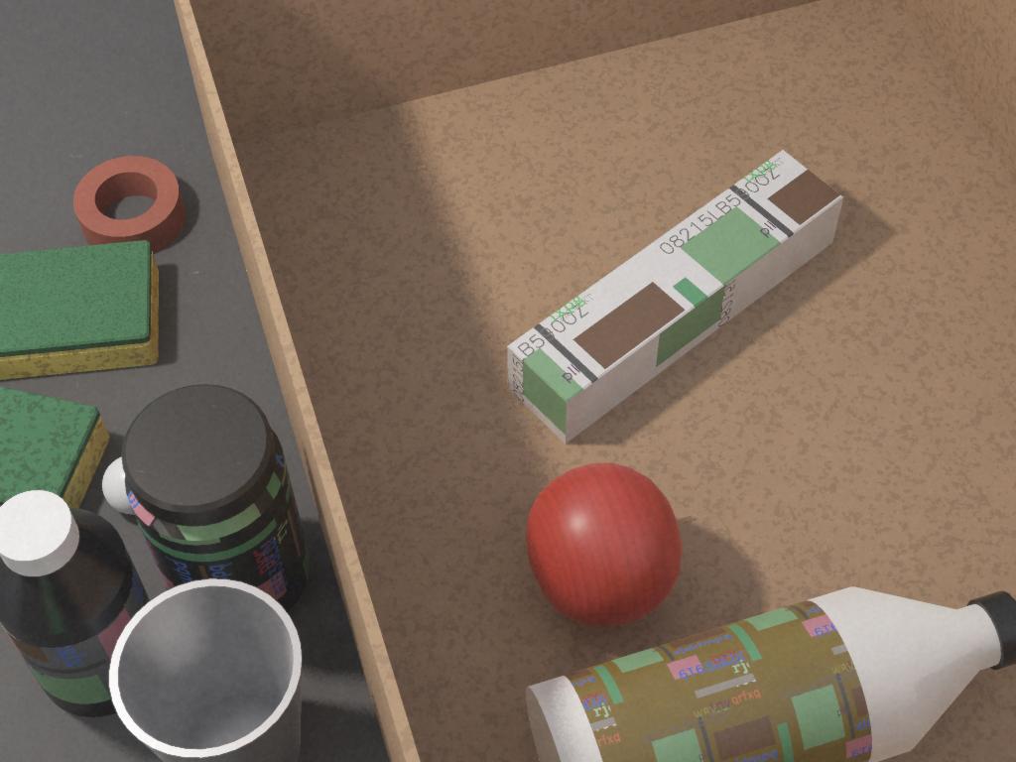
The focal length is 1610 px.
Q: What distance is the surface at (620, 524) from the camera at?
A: 66 centimetres
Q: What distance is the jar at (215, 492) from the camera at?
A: 62 centimetres
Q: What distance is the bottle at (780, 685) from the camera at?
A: 62 centimetres
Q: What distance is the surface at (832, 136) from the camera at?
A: 86 centimetres
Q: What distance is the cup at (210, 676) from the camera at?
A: 68 centimetres
